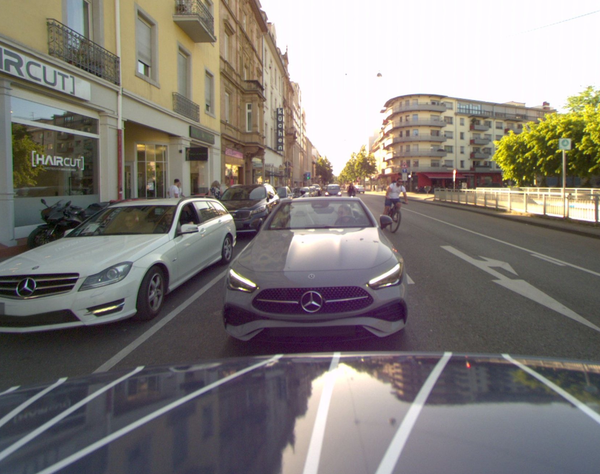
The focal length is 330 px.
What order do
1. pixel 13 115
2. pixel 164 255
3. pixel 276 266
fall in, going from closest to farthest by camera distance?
pixel 276 266 < pixel 164 255 < pixel 13 115

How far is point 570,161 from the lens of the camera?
24.5m

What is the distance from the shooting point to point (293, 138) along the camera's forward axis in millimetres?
44791

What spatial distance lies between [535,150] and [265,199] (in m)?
27.3

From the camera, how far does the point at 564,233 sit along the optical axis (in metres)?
10.1

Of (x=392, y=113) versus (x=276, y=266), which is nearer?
(x=276, y=266)

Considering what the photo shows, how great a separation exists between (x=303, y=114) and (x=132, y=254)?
68.5m

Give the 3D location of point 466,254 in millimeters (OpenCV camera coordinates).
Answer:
(3875, 412, 7338)

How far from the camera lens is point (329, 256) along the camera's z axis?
3564 mm

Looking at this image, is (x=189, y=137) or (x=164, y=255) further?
(x=189, y=137)

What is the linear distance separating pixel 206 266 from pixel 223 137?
582 inches

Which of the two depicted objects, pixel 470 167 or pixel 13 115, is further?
pixel 470 167

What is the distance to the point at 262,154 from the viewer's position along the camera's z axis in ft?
83.9

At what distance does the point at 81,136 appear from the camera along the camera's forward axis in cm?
946

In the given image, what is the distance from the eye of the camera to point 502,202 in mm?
15815

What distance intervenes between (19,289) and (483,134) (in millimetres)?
73095

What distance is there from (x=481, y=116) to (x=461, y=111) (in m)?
5.28

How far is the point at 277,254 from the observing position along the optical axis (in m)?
3.75

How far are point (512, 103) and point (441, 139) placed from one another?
28.8m

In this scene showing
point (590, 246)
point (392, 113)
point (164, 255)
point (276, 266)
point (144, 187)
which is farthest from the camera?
point (392, 113)

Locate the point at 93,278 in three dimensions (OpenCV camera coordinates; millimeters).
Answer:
(-2160, 411, 3893)

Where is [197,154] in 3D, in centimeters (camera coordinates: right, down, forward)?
(-451, -371, 1494)

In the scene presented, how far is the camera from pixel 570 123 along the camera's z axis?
23.6 m
